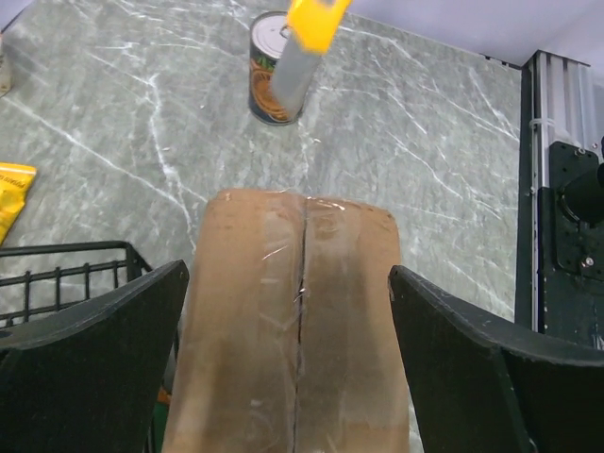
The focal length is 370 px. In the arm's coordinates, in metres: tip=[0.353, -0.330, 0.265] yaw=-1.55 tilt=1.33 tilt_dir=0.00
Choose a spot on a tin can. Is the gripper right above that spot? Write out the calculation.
Tin can: at (269, 32)
Where the gripper would land: (282, 286)
Gap right in the picture: about -0.019 m
Gap up in the picture: about 0.309 m
Picture right, in the arm's axes = (cos(yaw), sin(yaw)) = (cos(-1.55), sin(-1.55)) = (0.021, -1.000)
Picture up, in the arm's axes = (-sin(yaw), cos(yaw)) = (1.000, 0.021)
Move = gap right * picture right + gap up * picture up = -0.019 * (0.021, -1.000) + 0.309 * (1.000, 0.021) = (0.309, 0.025) m
Target = tip + move = (0.353, -0.330) + (0.309, 0.025) = (0.662, -0.305) m
Length of the move = sqrt(0.309^2 + 0.025^2) = 0.310 m
Lined up (within 0.02 m)? 0.310 >= 0.02, so no
